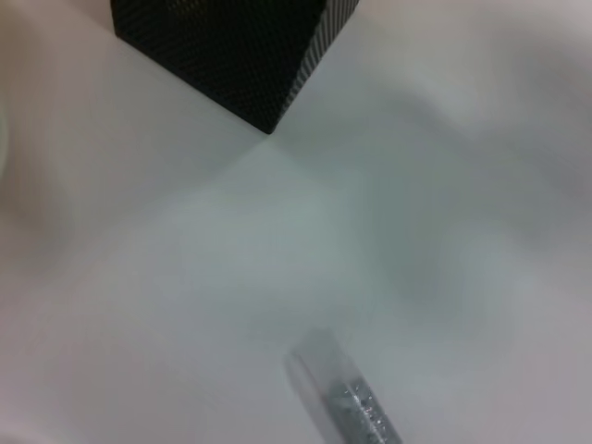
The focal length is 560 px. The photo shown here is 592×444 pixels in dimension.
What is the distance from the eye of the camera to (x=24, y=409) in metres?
0.180

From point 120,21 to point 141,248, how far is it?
3.30 inches

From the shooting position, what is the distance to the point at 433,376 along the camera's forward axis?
0.682ft

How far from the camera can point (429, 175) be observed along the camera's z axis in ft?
0.753

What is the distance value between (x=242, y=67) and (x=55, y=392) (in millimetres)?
122

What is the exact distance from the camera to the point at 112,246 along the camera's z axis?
0.649ft

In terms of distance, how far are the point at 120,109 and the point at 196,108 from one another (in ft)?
0.091

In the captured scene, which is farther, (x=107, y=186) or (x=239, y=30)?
(x=107, y=186)

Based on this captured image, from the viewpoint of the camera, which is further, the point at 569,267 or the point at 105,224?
the point at 569,267

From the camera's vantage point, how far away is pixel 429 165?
231mm

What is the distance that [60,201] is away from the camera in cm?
19.9

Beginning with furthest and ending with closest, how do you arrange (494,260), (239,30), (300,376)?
(494,260)
(300,376)
(239,30)

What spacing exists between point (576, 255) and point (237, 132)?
0.147m

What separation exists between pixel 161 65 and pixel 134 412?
0.416ft

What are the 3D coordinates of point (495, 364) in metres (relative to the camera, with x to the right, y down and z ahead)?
(0.077, 0.053, 0.214)

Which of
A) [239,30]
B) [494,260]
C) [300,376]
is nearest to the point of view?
[239,30]

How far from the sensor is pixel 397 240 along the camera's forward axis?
0.219 meters

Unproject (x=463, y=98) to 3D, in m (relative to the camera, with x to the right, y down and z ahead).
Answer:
(0.074, -0.054, 0.242)

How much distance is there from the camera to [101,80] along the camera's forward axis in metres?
0.213

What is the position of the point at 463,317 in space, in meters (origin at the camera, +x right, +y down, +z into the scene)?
(0.066, 0.036, 0.216)

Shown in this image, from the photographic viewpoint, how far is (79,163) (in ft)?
0.666

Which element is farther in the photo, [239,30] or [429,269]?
[429,269]

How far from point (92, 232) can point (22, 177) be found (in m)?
0.031
